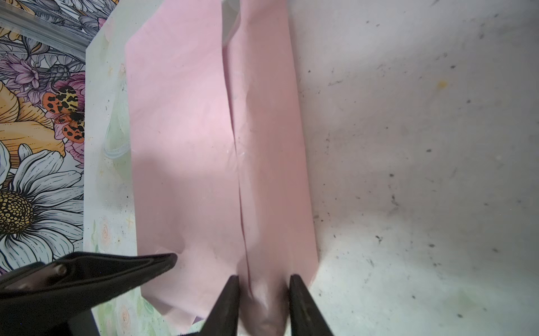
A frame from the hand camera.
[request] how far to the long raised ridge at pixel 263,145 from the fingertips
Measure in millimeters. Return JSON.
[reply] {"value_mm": 66}
